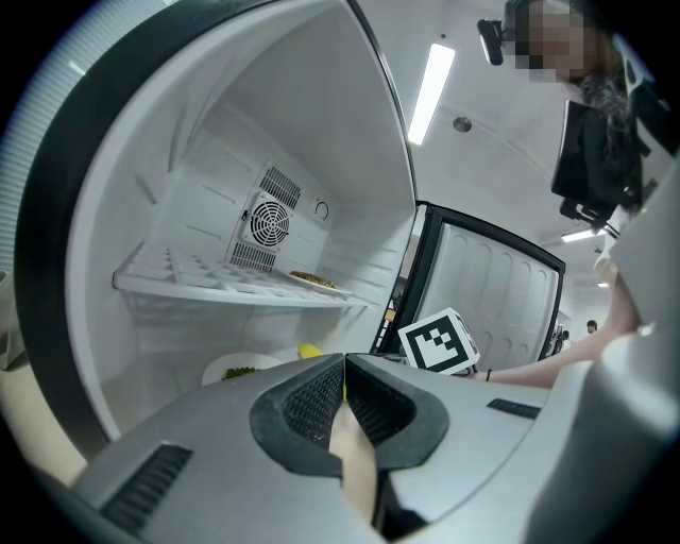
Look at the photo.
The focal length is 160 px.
- the surface at (271, 214) distance to camera: 267 mm
- true distance the surface at (271, 302) to the surface at (425, 286): 288 mm
- the surface at (271, 302) depth: 121 mm
- farther item, the surface at (228, 198) vs the surface at (418, 243): the surface at (418, 243)
